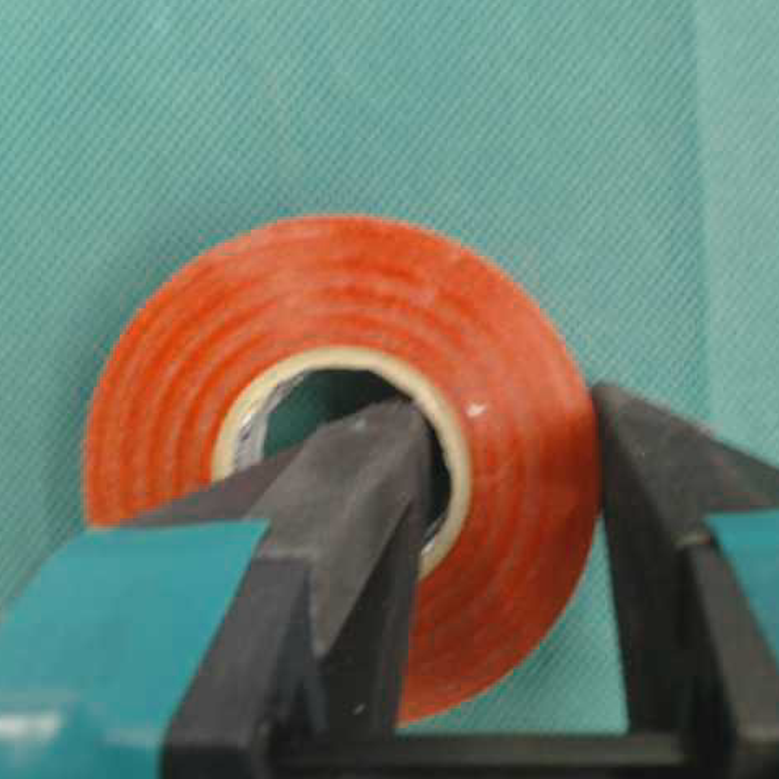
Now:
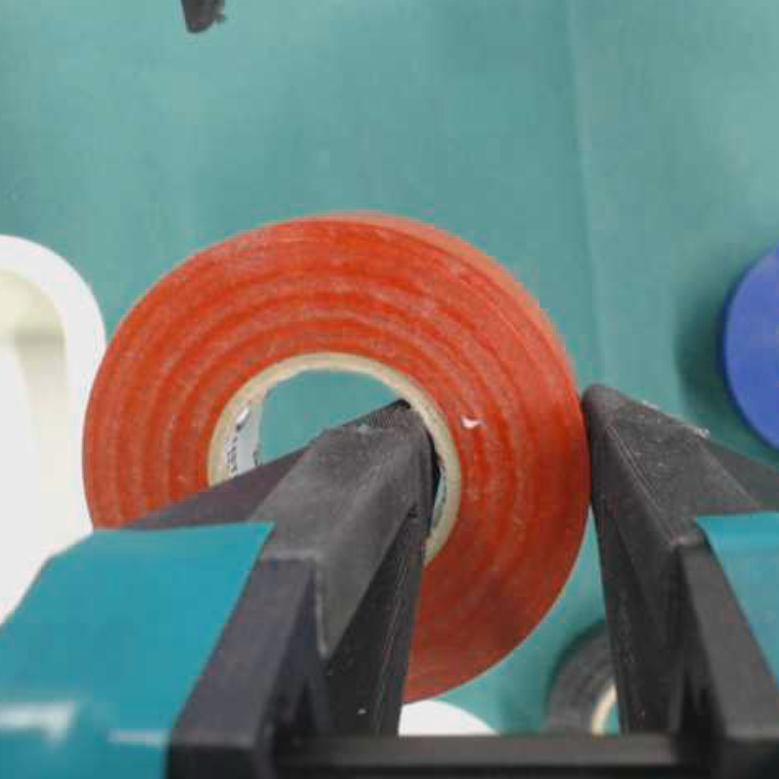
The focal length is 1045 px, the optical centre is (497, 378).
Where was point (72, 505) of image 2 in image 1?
out of view
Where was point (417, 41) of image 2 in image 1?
out of view
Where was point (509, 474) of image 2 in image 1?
moved
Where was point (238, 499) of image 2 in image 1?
on the gripper
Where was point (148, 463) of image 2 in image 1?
moved
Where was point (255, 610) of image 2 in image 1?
on the gripper
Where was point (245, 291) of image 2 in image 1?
moved
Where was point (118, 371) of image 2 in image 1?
moved
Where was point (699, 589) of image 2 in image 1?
on the gripper
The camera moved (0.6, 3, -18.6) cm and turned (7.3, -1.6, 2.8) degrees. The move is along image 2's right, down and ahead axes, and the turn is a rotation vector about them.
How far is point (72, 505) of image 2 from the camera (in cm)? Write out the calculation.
Match in image 1: out of view, so can't triangulate
Depth by eye ≈ 34.4 cm
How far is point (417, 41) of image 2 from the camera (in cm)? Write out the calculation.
Match in image 1: out of view, so can't triangulate
Depth by eye ≈ 34.3 cm
